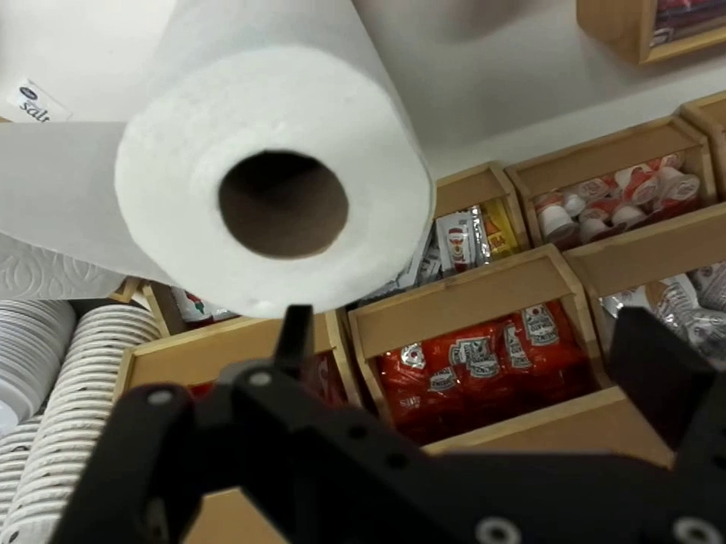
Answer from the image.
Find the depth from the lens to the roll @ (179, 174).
0.171m.

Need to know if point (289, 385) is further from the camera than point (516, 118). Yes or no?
No.

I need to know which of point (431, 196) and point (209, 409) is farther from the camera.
Point (431, 196).

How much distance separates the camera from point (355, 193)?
0.184m.

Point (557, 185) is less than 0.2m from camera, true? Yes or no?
No.

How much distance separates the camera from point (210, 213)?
0.181m.

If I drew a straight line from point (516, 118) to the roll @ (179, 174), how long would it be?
0.388m.

